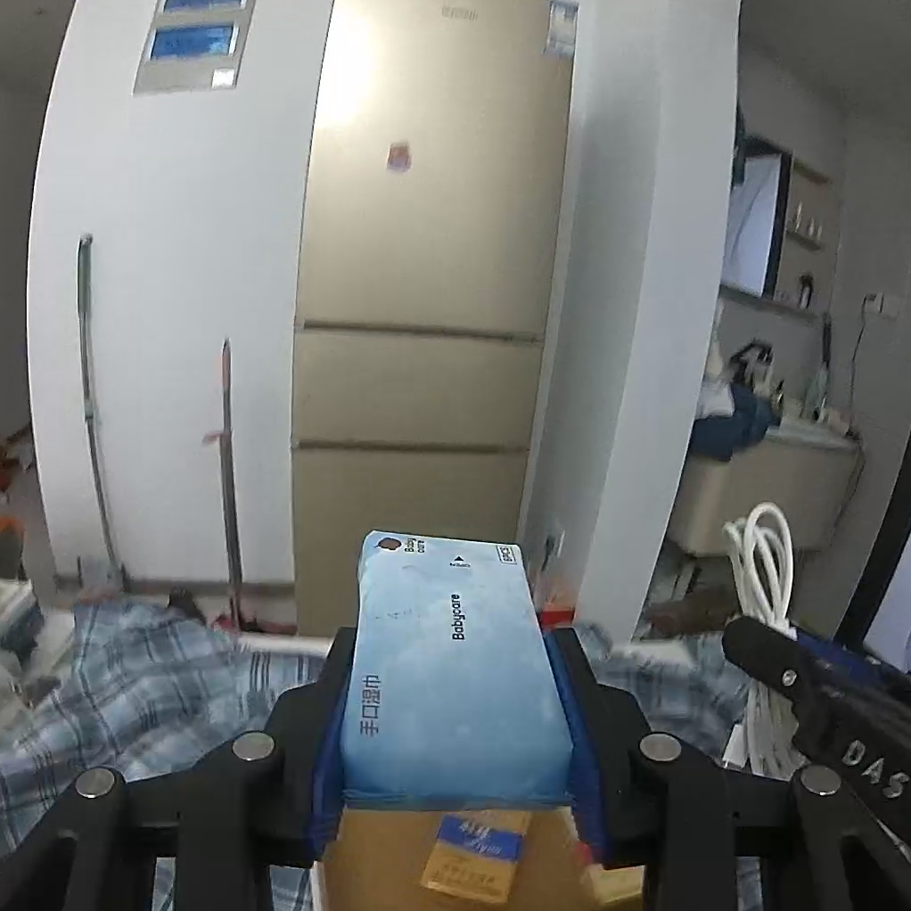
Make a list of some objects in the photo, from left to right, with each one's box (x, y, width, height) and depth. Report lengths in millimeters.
yellow soap package: [421, 810, 109, 96], 288 mm
yellow soap package: [561, 808, 83, 100], 268 mm

